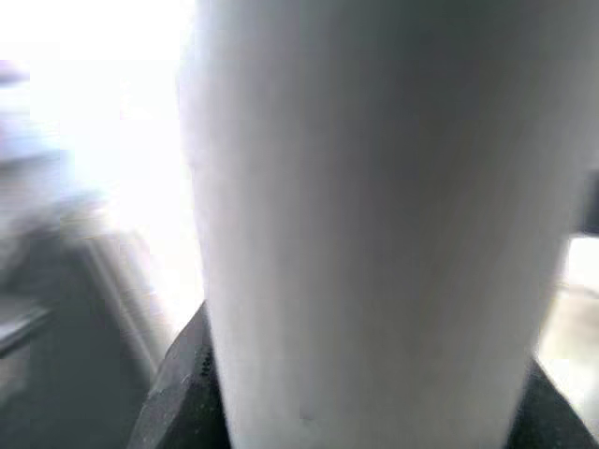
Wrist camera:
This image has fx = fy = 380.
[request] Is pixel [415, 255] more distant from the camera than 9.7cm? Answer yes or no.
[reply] No
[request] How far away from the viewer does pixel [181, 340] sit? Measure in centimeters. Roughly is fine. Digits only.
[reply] 7
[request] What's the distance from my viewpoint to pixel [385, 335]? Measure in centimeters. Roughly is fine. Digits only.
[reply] 5
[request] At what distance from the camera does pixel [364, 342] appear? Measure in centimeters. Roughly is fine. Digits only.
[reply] 5
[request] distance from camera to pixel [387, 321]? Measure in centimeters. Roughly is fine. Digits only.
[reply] 5
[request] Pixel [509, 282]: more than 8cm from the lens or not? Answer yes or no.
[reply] No
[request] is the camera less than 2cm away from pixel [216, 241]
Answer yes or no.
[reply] No
